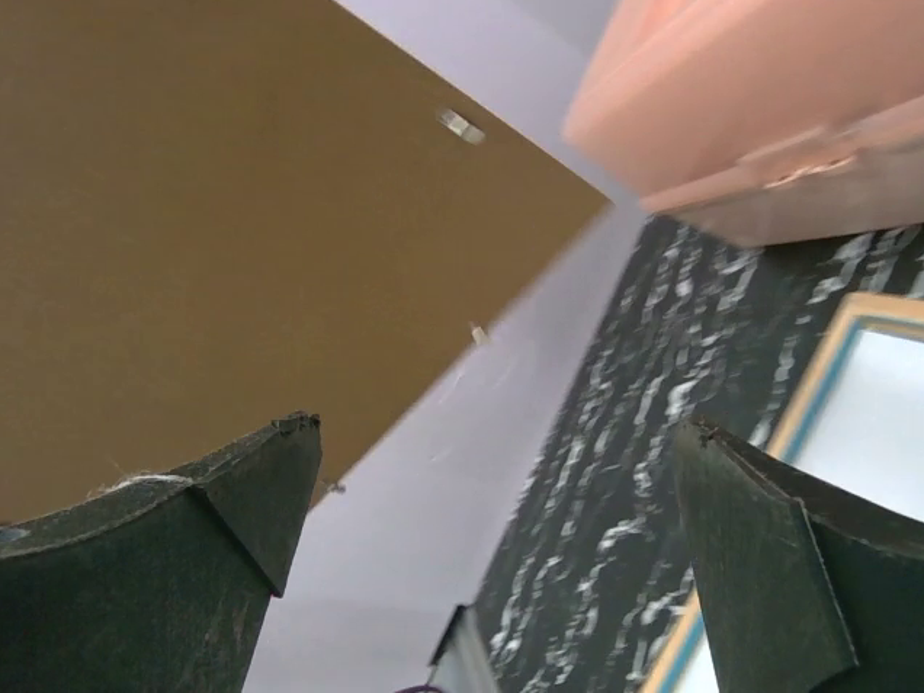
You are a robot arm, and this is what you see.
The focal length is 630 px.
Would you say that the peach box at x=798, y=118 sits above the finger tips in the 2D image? Yes.
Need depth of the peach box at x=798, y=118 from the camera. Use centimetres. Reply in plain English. Close to 35 cm.
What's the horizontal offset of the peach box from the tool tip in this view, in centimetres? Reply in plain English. 16 cm right or so.
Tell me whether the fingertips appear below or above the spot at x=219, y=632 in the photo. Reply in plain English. The fingertips appear above the spot at x=219, y=632 in the photo.
